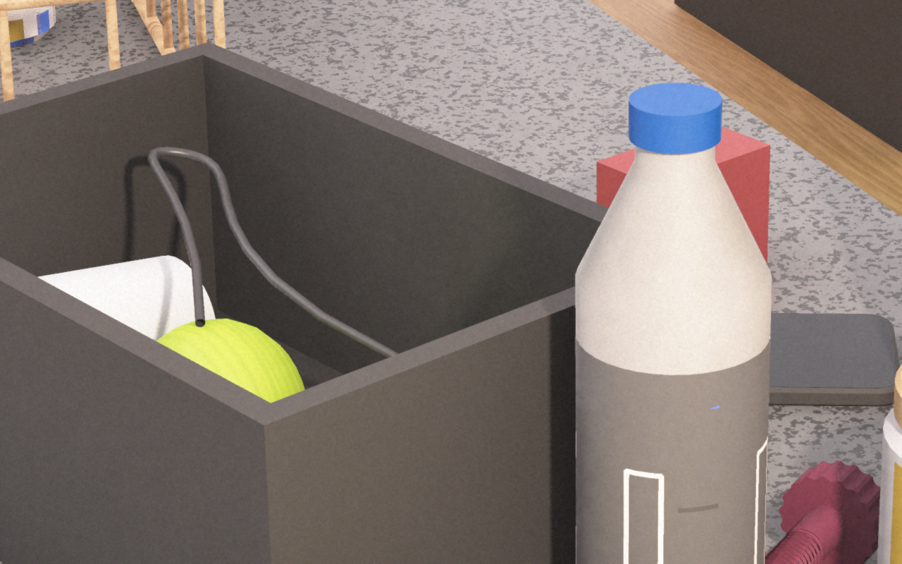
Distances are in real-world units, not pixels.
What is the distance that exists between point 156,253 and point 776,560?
13.58 inches

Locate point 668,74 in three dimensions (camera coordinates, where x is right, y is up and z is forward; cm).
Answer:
(11.3, 10.8, 159.4)

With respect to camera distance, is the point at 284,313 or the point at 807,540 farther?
the point at 284,313

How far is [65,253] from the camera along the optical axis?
1.269 metres

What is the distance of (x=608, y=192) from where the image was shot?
1.337 metres

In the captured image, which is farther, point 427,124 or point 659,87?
point 427,124

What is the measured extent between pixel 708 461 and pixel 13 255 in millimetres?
364

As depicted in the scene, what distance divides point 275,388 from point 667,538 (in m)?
0.189

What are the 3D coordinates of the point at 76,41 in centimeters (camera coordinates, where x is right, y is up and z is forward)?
(-20.2, 13.0, 165.8)

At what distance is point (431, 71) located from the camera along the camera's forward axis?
160.5 cm

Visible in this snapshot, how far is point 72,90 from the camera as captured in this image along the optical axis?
49.17 inches

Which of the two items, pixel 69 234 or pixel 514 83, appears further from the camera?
pixel 514 83

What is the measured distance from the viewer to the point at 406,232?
1.209 meters

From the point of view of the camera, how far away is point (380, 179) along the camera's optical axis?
121.3 centimetres

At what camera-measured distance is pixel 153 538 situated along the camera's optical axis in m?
1.047

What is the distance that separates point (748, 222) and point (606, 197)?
6.7 centimetres

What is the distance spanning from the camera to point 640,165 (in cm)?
99.2

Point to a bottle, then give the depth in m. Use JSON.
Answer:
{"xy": [672, 354], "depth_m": 0.991}
